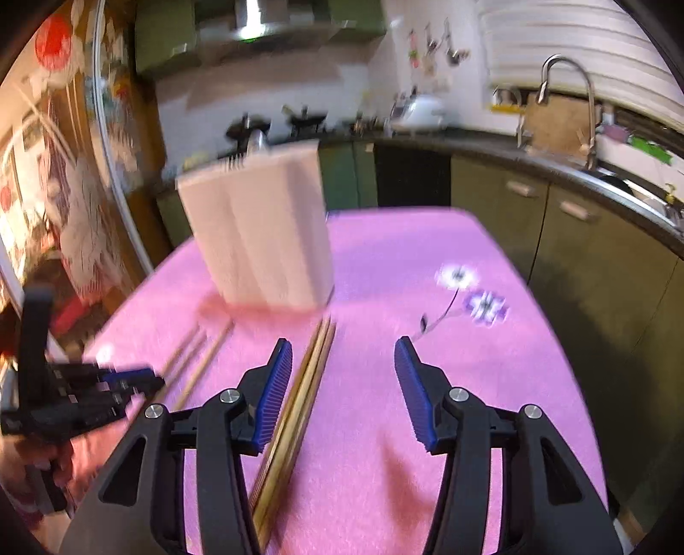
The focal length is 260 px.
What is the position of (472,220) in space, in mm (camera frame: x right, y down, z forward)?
(237, -111, 422)

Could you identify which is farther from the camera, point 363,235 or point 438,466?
point 363,235

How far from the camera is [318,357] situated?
0.220 meters

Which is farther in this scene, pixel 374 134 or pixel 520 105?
pixel 374 134

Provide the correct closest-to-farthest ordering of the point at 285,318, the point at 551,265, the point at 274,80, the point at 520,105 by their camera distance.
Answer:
the point at 285,318 < the point at 551,265 < the point at 520,105 < the point at 274,80

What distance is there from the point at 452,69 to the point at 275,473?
185.2cm

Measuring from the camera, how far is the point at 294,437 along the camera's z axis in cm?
16.1

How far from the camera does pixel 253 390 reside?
8.0 cm

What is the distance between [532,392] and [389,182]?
1294mm

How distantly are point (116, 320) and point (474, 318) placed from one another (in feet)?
1.643

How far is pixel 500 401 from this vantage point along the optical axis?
159 millimetres

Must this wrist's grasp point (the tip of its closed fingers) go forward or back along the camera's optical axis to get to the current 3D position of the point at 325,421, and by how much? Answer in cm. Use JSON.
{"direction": "forward", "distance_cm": 4.4}

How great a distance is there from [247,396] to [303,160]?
17.4 cm

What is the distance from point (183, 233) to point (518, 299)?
1701mm

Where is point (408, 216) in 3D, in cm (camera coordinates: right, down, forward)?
(12.4, -12.0, 46.2)

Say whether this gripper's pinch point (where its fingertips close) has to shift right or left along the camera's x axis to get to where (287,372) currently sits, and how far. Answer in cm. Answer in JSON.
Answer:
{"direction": "left", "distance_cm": 2.4}

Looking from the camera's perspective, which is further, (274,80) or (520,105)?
(274,80)

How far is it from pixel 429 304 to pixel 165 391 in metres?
0.283

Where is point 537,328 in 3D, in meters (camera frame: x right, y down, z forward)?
(0.196, 0.047, 0.206)

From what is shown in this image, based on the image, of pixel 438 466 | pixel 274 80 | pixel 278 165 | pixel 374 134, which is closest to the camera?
pixel 438 466

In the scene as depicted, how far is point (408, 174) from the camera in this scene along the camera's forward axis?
111.1 centimetres

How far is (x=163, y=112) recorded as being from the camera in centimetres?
135.6

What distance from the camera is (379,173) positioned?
1354mm

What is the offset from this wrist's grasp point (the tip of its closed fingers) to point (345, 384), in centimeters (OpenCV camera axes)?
(0.3, 4.5, 7.0)

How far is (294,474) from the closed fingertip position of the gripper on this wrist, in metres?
0.098

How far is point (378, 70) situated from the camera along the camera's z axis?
5.289 feet

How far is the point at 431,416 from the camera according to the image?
0.070 m
